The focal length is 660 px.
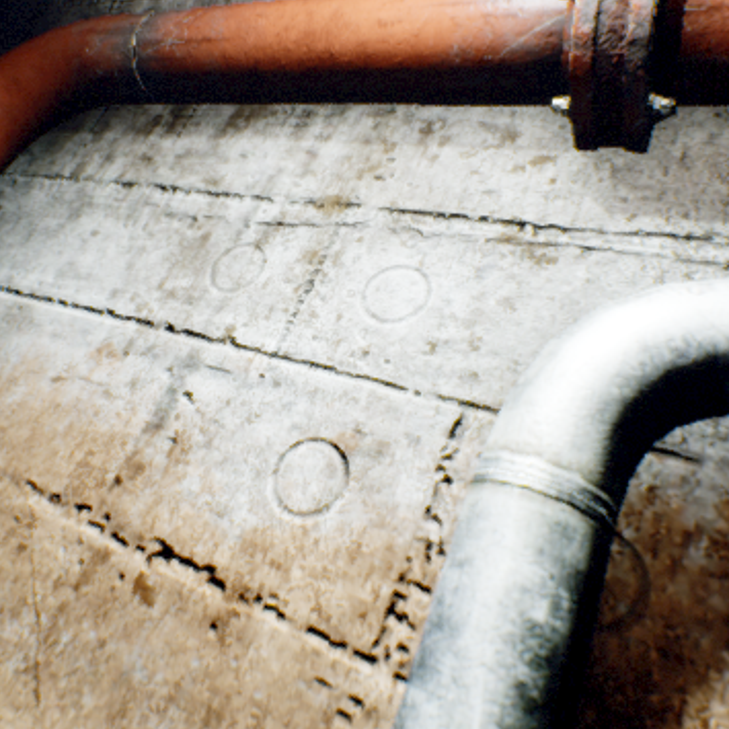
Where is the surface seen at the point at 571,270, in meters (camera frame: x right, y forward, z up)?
(0.31, 1.00, 0.15)

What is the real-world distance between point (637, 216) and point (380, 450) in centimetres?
53

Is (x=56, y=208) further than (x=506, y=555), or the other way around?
(x=56, y=208)

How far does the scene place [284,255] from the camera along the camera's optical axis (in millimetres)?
1191

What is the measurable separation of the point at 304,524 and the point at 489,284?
1.48 ft

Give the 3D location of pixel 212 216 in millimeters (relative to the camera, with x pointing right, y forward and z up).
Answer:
(-317, 1308, 309)

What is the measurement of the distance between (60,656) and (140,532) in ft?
0.60

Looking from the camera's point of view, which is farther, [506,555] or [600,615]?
[600,615]

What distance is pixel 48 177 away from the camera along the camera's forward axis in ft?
5.18

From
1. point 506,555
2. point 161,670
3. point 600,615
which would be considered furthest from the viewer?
point 161,670

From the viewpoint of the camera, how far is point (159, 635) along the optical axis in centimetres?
90

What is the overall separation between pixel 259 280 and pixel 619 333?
0.65m

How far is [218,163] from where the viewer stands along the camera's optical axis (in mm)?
1395

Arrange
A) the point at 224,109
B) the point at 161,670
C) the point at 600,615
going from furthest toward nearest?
the point at 224,109
the point at 161,670
the point at 600,615

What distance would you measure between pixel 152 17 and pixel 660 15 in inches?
42.9

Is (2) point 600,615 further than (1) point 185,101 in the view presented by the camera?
No

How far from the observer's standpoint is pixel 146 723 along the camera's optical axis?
0.85 metres

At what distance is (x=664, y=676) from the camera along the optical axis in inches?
28.9

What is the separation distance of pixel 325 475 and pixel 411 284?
0.34 meters

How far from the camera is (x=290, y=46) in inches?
48.7

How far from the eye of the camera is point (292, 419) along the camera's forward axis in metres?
1.01

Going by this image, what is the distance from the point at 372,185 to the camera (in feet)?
3.99

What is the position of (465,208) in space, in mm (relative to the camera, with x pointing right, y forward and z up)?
(169, 1123, 273)
